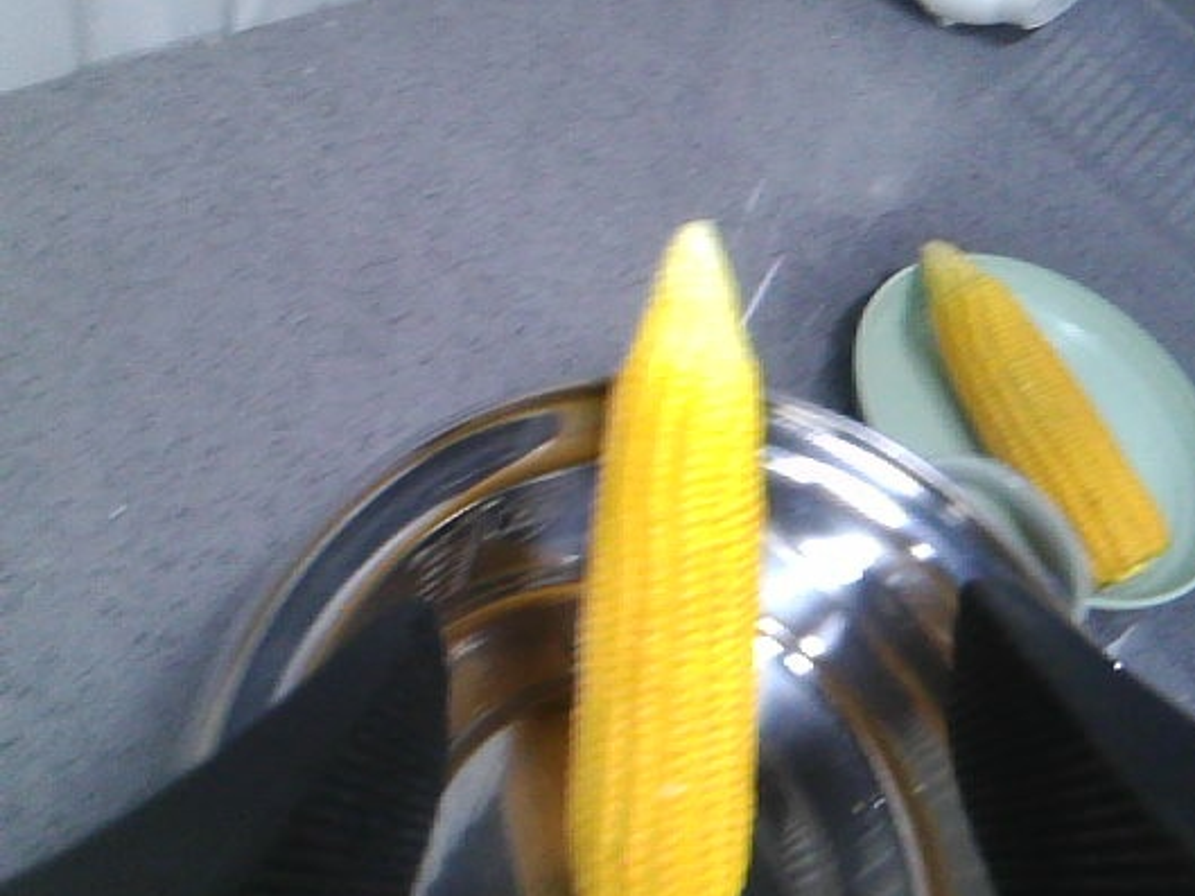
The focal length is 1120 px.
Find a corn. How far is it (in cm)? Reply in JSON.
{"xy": [1031, 414], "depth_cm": 50.7}
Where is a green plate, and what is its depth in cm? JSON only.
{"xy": [1157, 414], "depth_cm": 58.2}
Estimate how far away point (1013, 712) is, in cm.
10.3
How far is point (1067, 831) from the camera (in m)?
0.092
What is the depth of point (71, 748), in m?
0.343
